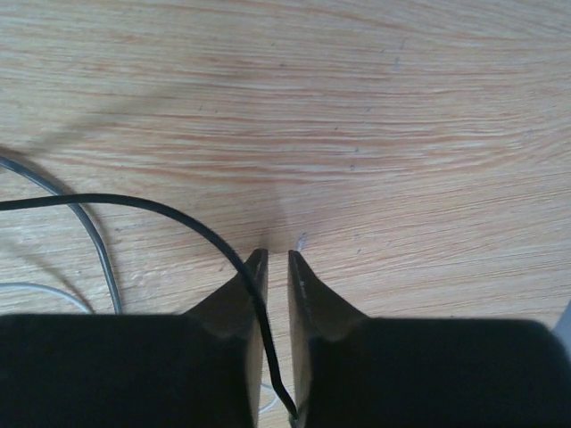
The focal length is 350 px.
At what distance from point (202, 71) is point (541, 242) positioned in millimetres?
227

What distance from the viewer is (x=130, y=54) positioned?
0.102 metres

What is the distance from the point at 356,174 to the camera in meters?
0.149

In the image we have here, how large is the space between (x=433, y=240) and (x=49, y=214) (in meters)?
0.172

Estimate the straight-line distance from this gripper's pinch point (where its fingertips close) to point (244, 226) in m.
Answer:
0.019

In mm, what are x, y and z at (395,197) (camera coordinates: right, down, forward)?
(50, -9, 162)

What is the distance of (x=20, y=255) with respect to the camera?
4.70 inches

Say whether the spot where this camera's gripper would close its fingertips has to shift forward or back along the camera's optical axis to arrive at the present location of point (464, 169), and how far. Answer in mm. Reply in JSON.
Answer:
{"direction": "forward", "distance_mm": 20}

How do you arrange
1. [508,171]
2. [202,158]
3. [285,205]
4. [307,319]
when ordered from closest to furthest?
1. [307,319]
2. [202,158]
3. [285,205]
4. [508,171]

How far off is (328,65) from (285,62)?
0.052 feet

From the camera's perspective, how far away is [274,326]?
0.178m

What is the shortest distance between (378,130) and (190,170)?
7.6 centimetres

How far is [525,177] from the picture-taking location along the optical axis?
186mm

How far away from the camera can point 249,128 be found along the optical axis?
0.408ft

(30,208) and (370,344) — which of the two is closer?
(370,344)

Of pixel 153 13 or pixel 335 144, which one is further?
pixel 335 144

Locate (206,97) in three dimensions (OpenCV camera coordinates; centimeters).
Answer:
(-2.7, -3.9, 11.5)

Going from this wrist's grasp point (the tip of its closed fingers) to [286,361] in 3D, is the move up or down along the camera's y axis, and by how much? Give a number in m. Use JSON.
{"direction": "down", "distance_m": 0.063}

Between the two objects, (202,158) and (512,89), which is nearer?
(202,158)

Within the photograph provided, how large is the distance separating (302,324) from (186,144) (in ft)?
0.251

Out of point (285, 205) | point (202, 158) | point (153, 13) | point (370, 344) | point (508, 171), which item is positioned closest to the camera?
point (370, 344)

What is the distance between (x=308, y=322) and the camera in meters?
0.074

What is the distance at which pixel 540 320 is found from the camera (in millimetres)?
273

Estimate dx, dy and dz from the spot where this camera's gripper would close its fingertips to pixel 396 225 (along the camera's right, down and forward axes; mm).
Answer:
(59, -14, 22)

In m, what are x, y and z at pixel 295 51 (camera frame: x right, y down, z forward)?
(0.003, -0.055, 0.117)

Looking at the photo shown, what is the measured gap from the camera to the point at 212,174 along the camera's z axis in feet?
0.421

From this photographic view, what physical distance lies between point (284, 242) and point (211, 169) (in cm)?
4.7
